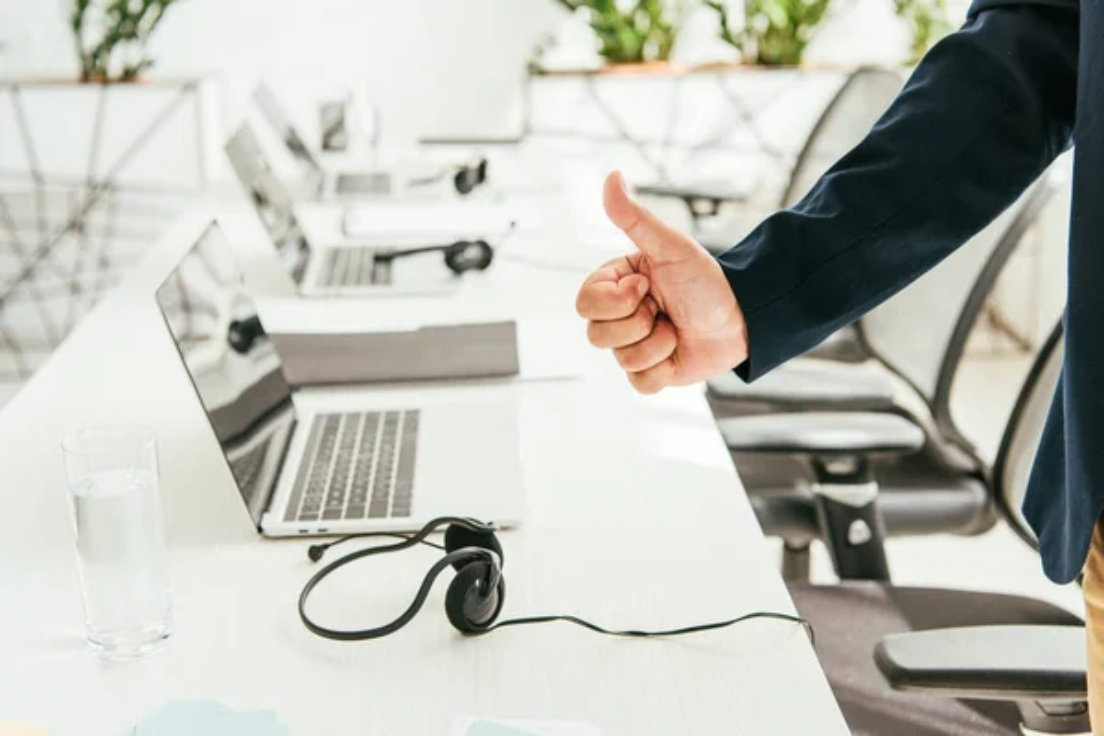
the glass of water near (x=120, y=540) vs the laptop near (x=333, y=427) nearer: The glass of water.
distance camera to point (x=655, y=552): 1.7 meters.
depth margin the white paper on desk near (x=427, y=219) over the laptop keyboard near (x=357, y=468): 1.2 meters.
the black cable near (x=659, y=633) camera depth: 1.6 meters.
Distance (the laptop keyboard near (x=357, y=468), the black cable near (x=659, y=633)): 0.4 meters.
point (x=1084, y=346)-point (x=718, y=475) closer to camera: Point (x=1084, y=346).
